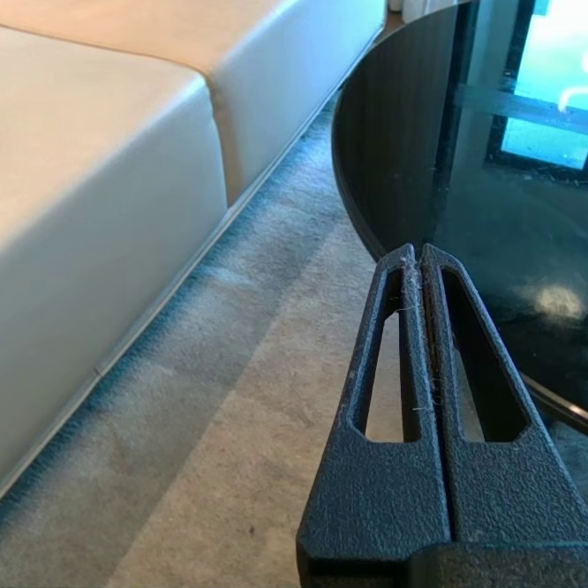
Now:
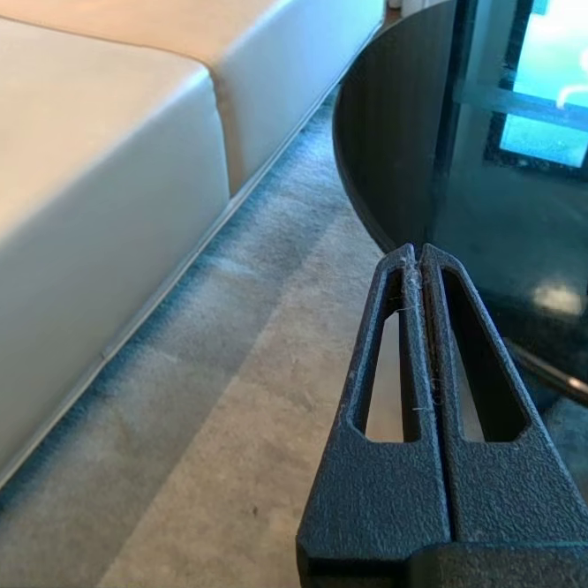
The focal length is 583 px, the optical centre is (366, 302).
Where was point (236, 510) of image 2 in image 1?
[232, 530]
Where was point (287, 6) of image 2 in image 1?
[286, 12]
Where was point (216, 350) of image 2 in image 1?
[213, 362]
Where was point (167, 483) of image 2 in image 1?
[162, 501]
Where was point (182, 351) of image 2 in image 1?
[178, 364]
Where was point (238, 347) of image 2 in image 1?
[236, 360]
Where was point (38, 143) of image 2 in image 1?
[29, 156]
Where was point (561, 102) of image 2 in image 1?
[562, 105]
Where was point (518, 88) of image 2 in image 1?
[519, 91]
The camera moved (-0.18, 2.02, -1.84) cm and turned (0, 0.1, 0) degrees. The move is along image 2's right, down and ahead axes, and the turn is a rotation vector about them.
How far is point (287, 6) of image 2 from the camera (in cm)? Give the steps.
Match in image 1: (286, 12)
Lens distortion: small
Without the rotation = (286, 12) rotated by (0, -0.1, 0) degrees = (285, 12)
Shift in y = 12 - 6 = 6 px, too small to triangulate
Depth by eye: about 102.9 cm
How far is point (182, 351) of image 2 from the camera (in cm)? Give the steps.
Match in image 1: (178, 364)
Lens distortion: small
Without the rotation = (178, 364) rotated by (0, -0.1, 0) degrees = (177, 364)
Shift in y = 364 - 351 = 13 px
Pixels from centre = 364 - 302 = 62 px
Depth = (focal length * move down - pixels from centre * move ahead) / shift = (583 * 2.02 - 62 * (-1.84)) / 13 = (1177.66 - (-114.08)) / 13 = 1291.74 / 13 = 99.4 cm
